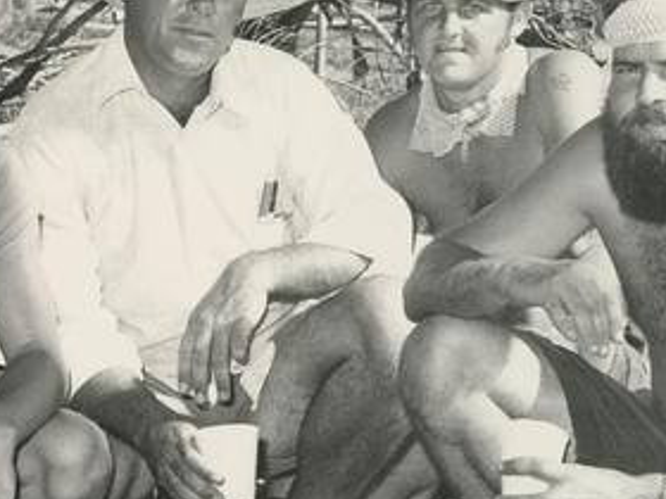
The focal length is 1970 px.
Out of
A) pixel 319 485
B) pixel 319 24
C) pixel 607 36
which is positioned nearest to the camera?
pixel 607 36

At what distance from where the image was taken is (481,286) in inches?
158

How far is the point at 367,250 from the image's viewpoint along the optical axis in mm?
4604

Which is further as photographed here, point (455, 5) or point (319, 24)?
point (319, 24)

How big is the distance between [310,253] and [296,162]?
0.93 ft

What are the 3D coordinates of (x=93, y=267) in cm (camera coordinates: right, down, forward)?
(-54, 4, 441)

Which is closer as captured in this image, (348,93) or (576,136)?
(576,136)

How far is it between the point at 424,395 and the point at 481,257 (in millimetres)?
327

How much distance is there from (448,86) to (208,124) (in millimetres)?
605

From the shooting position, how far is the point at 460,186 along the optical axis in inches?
192

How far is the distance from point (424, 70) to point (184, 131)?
0.66 metres

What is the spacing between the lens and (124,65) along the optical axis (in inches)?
182

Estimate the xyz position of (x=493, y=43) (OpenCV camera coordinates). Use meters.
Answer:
(0.38, -0.49, 4.77)

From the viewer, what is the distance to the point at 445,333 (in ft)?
13.0

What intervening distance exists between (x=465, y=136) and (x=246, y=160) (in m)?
0.56

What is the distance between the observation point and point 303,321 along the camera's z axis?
4.56 metres

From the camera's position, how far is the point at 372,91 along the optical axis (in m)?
7.42

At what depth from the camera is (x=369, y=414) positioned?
448 cm

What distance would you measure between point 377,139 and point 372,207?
0.49 m

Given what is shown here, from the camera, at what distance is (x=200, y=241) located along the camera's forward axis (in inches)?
180

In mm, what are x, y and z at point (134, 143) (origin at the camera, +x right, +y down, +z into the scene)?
(-461, -246, 4547)

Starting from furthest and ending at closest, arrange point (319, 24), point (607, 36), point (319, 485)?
point (319, 24) → point (319, 485) → point (607, 36)

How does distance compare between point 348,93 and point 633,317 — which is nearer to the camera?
point 633,317
